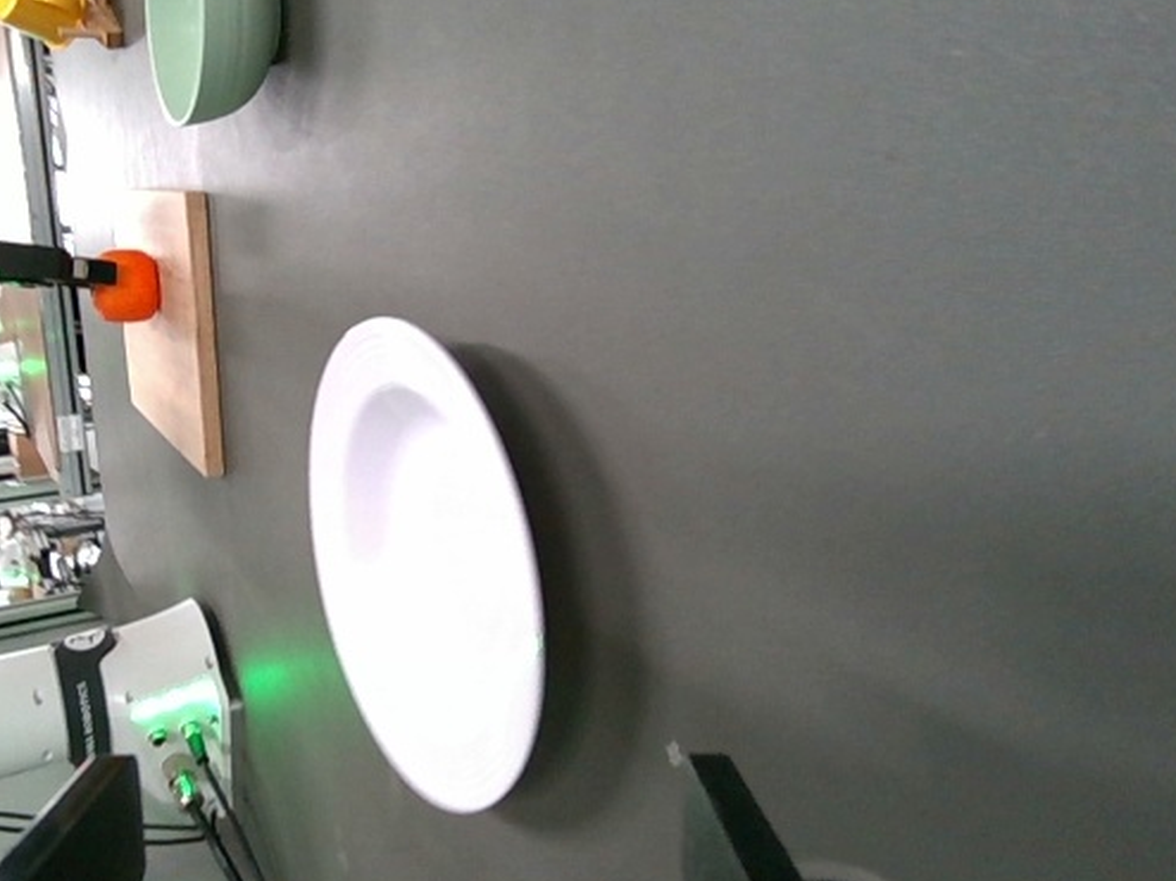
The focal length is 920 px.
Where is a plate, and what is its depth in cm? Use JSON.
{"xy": [417, 522], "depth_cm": 44.6}
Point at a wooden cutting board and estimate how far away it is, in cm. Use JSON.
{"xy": [170, 348], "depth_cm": 82.8}
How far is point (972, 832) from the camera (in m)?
0.222
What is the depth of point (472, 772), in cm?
38.1
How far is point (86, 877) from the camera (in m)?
0.130
